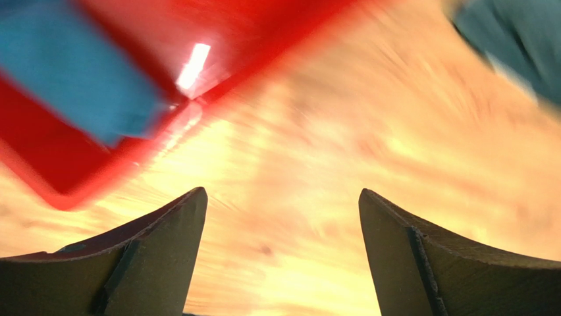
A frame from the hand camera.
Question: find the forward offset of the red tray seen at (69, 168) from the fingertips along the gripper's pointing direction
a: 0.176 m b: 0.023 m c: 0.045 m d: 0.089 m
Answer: d

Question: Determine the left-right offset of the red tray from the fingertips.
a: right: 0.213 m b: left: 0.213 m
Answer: b

